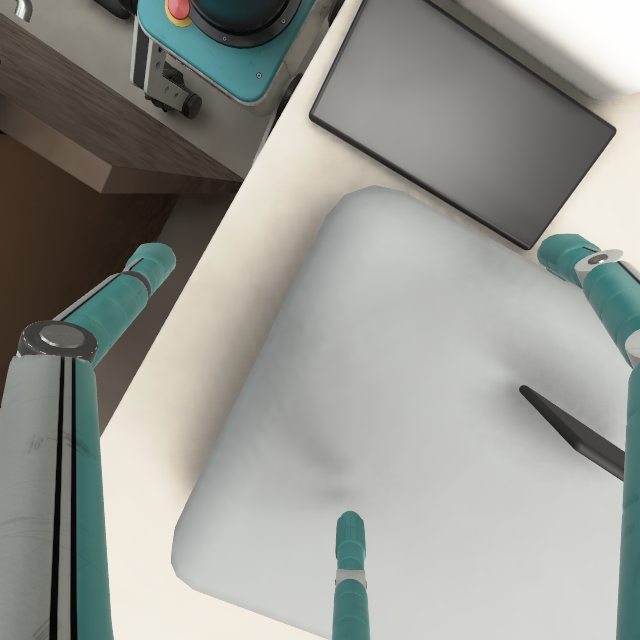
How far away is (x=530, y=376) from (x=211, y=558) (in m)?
0.235

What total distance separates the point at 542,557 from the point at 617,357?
14.3 cm

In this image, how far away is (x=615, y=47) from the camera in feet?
0.629

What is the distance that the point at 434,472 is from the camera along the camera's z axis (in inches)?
8.94

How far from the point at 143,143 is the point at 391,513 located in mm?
575

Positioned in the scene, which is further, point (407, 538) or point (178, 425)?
point (178, 425)

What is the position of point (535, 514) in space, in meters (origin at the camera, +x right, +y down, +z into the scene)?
(0.135, 0.122, 0.235)

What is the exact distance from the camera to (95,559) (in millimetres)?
51

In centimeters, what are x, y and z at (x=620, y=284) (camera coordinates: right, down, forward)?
(7.8, -0.9, 9.8)

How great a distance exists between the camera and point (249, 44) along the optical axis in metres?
0.570

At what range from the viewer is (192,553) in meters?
0.258

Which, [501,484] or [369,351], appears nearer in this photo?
[369,351]

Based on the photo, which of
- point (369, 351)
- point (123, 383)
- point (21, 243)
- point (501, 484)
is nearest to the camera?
point (369, 351)

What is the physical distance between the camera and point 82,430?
0.065 metres

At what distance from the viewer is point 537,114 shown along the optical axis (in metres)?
0.237

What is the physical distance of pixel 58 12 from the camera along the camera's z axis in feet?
2.969

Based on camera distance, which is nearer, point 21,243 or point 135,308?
point 135,308

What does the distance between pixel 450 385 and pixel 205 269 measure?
7.49 inches

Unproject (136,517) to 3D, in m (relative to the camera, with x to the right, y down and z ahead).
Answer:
(-0.177, 0.191, 0.362)

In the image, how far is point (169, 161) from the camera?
1.800 ft

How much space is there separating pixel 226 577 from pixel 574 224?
1.137 ft

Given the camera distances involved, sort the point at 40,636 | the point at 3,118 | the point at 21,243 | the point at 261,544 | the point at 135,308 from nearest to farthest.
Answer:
the point at 40,636
the point at 135,308
the point at 261,544
the point at 3,118
the point at 21,243

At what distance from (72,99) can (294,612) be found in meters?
0.645
